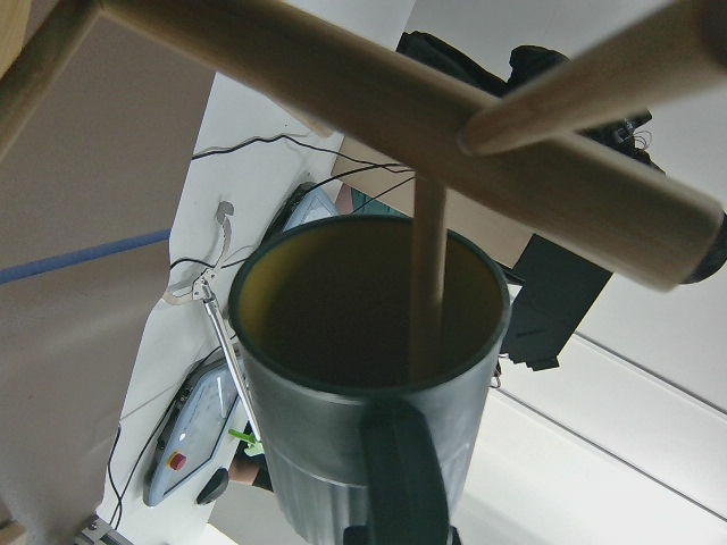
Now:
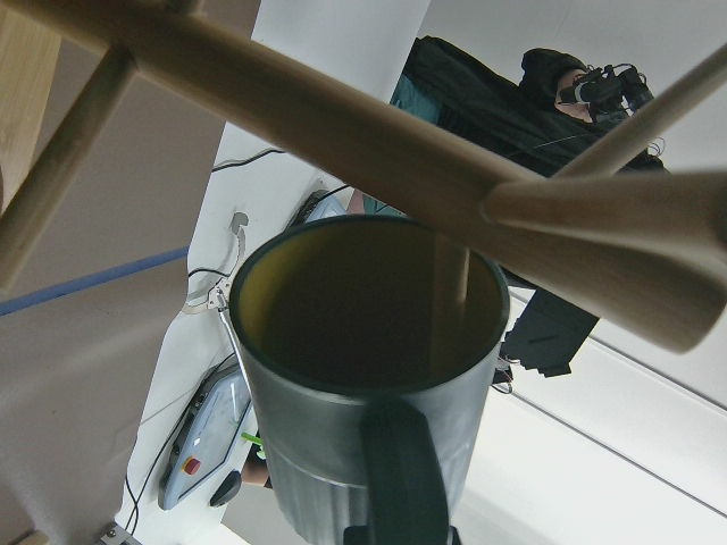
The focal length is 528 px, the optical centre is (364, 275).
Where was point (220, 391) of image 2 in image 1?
[206, 385]
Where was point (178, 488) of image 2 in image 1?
[164, 484]
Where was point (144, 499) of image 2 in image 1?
[129, 494]
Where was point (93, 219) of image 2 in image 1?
[69, 195]
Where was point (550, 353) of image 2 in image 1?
[538, 347]
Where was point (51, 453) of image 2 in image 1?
[28, 440]
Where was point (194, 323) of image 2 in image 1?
[178, 314]
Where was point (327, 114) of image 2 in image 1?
[300, 45]
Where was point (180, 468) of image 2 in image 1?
[165, 463]
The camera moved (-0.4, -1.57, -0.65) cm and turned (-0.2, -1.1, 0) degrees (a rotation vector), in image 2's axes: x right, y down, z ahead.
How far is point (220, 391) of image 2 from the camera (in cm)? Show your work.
Match in image 1: (206, 385)
Lens distortion: small
Corrected for the turn = (206, 385) rotated by (0.2, 1.1, 0) degrees = (217, 382)
Parallax in y = 382 - 391 = -9 px, too small to triangulate
Depth: about 95.4 cm
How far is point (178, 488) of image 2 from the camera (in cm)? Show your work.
Match in image 1: (164, 484)
Lens distortion: small
Corrected for the turn = (164, 484) rotated by (0.2, 1.1, 0) degrees = (176, 480)
Parallax in y = 480 - 488 = -8 px, too small to triangulate
Depth: about 98.5 cm
